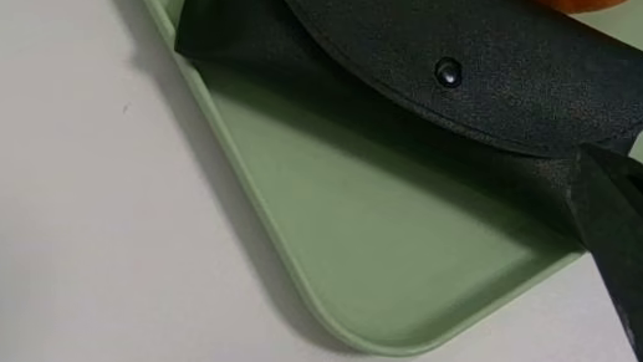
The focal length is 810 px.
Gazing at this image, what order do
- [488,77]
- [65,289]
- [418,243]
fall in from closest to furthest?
[65,289], [488,77], [418,243]

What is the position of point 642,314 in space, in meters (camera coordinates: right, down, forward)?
(0.041, 0.017, 0.110)

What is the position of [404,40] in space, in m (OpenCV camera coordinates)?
(0.025, -0.044, 0.259)

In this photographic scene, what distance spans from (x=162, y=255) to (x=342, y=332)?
0.208 ft

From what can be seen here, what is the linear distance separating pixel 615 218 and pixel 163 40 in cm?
19.5

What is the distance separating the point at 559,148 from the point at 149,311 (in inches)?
5.61

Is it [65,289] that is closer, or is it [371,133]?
[65,289]

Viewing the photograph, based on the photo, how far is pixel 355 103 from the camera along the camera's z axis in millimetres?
261

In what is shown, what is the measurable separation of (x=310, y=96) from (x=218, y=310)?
76 millimetres

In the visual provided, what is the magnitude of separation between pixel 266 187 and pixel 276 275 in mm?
30

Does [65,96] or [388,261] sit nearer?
[65,96]

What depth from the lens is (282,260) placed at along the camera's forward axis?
0.873 ft

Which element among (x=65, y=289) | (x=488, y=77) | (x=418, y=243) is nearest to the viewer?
(x=65, y=289)

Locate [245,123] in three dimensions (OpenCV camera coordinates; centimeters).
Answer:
(-2.7, -2.0, 27.6)

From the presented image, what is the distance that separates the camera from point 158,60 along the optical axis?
0.901 ft

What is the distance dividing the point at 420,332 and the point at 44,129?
144mm

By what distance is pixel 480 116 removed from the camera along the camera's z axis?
0.868 feet

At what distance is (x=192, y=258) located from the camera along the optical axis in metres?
0.262

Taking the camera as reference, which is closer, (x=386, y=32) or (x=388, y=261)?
(x=386, y=32)

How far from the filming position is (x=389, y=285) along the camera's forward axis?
0.280m

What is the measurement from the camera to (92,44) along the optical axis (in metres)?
0.268

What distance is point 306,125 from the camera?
284mm

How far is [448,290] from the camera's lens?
288mm
